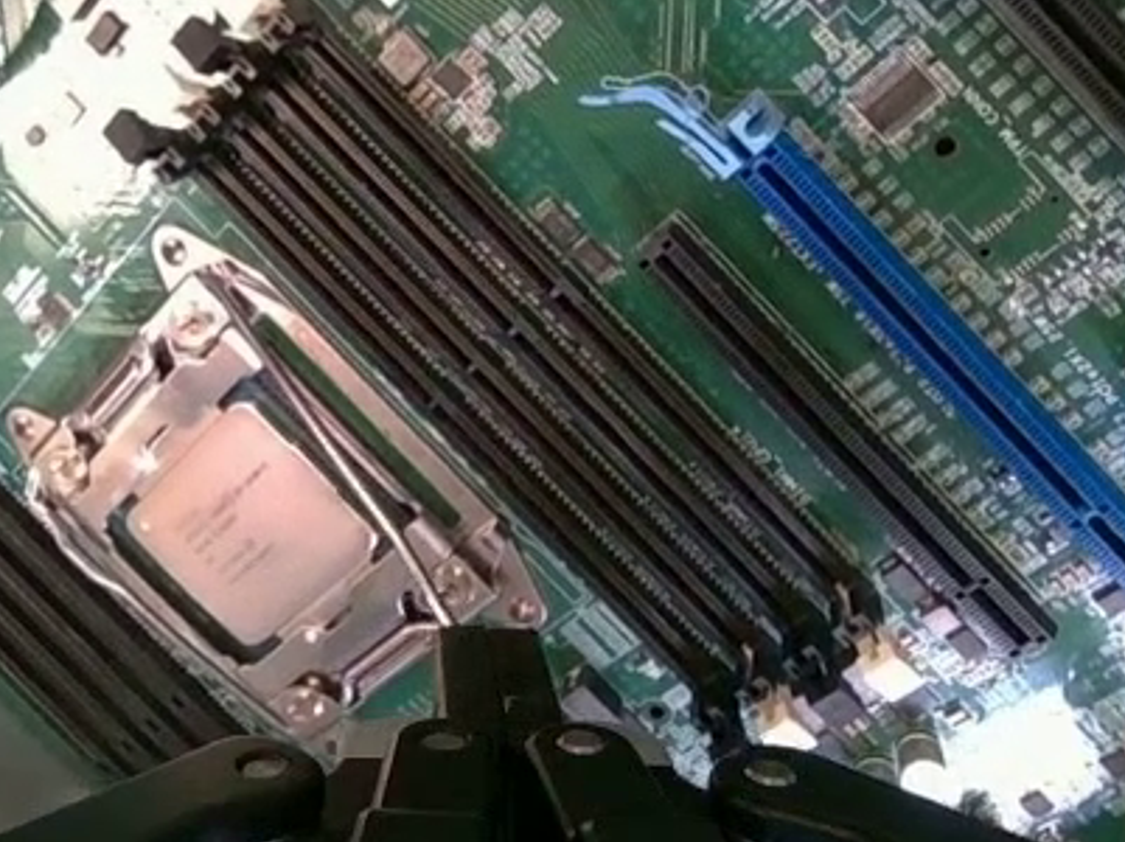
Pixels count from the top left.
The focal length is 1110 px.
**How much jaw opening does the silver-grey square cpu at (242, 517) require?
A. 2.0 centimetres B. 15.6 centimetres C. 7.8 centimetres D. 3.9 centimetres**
D. 3.9 centimetres

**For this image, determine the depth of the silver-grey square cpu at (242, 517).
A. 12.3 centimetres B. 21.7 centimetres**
B. 21.7 centimetres

